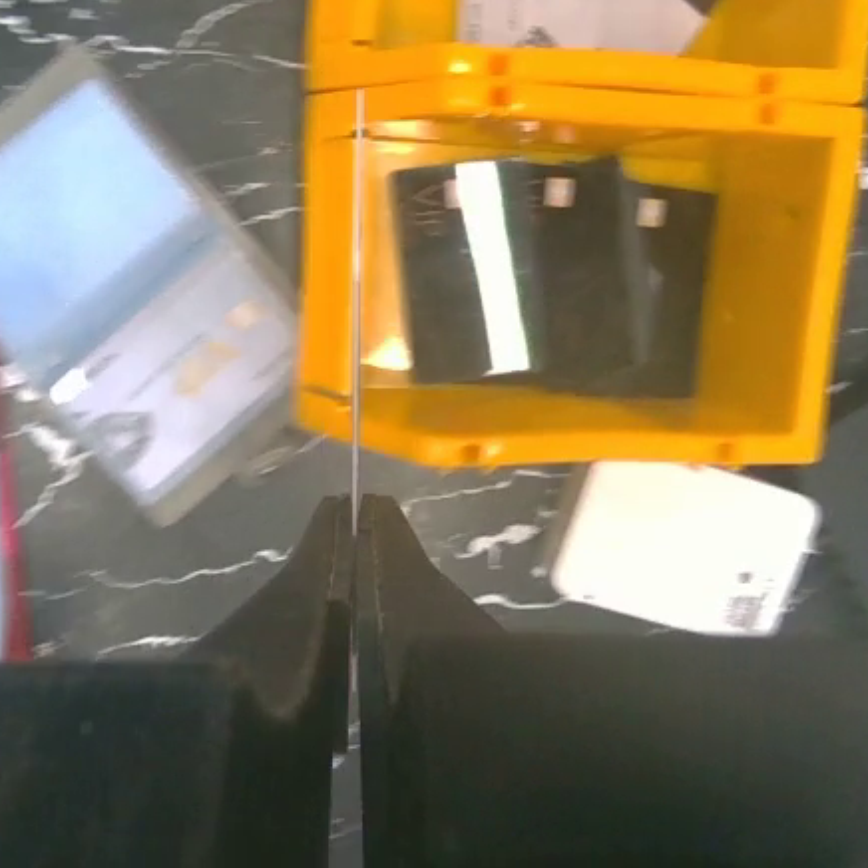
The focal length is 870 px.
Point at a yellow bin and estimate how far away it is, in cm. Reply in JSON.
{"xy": [429, 112], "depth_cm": 26.5}
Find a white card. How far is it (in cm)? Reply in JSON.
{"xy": [687, 538], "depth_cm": 35.8}
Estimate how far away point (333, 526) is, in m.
0.123
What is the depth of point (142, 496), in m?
0.340
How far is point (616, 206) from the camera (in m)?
0.345
